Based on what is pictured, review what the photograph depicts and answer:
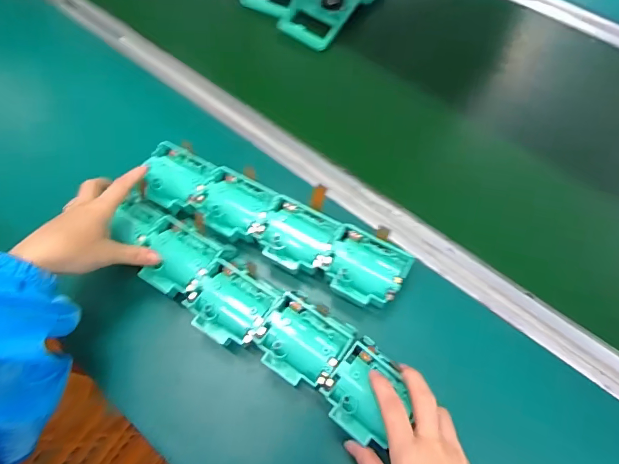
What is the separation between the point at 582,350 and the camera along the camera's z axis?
0.41 meters

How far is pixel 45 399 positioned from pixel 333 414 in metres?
0.23

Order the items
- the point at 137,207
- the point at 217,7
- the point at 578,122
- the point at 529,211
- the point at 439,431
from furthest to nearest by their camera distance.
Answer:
the point at 529,211 > the point at 578,122 > the point at 217,7 > the point at 137,207 > the point at 439,431

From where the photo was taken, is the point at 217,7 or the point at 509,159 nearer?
the point at 217,7

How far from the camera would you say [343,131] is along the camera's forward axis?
86.1cm

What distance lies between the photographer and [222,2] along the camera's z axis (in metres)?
0.67

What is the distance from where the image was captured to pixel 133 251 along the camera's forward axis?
1.253ft

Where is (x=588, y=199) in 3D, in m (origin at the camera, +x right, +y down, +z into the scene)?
(0.492, -0.057, 0.759)

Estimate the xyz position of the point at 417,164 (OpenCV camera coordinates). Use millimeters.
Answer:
(236, -149, 930)

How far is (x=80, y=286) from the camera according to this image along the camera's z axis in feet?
1.30

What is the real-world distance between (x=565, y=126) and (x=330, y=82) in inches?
17.07

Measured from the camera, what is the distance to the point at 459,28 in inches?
30.71

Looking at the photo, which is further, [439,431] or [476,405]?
[476,405]

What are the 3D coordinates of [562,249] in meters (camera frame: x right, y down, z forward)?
(0.468, 0.032, 0.796)

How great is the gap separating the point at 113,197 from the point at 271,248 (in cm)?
15.7

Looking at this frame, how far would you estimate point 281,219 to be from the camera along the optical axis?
42.2cm

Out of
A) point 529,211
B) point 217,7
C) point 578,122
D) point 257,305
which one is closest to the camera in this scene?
point 257,305

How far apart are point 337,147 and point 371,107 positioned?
10.3cm

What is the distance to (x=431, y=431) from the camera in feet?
1.02

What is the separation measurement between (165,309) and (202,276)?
0.05 meters

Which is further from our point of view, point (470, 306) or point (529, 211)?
point (529, 211)

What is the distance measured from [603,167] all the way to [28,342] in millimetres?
859

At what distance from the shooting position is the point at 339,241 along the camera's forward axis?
0.41 m
